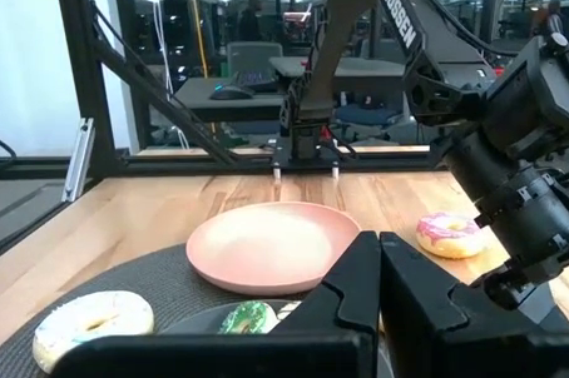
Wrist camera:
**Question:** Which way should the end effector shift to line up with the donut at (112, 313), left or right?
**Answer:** Left

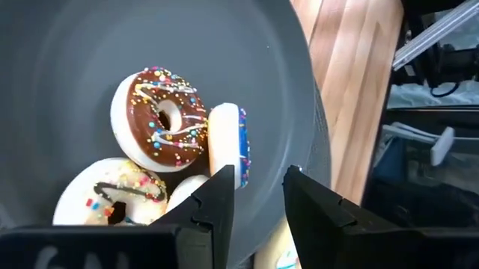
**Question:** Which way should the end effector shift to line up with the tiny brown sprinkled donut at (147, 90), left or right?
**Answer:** Left

